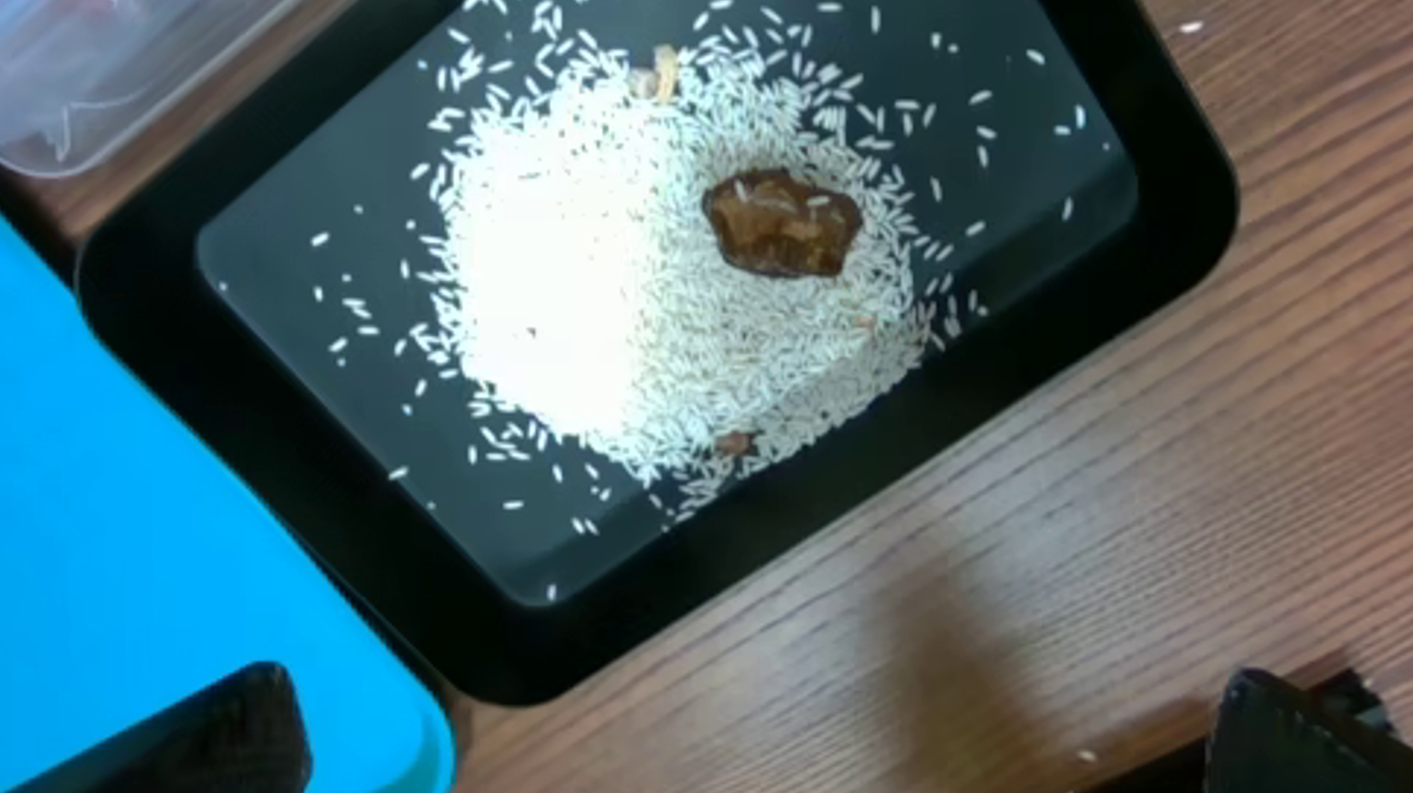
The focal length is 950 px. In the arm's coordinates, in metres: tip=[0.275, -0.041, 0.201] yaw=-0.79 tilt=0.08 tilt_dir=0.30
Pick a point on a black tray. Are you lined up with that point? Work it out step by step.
Black tray: pixel (302, 428)
Going straight down, the gripper lands at: (731, 265)
Error right in the image: about -0.138 m
Error up in the image: about -0.056 m
Image right, in the arm's axes = (cos(yaw), sin(yaw)) = (cos(-0.79), sin(-0.79)) = (0.704, -0.710)
Image up, in the arm's axes = (-sin(yaw), cos(yaw)) = (0.710, 0.704)
Move = error right * image right + error up * image up = -0.138 * (0.704, -0.710) + (-0.056) * (0.710, 0.704) = (-0.137, 0.059) m
Target = tip + move = (0.275, -0.041) + (-0.137, 0.059) = (0.138, 0.018) m
Length of the move = sqrt((-0.137)^2 + 0.059^2) = 0.149 m
Lined up (within 0.02 m)? 0.149 >= 0.02, so no
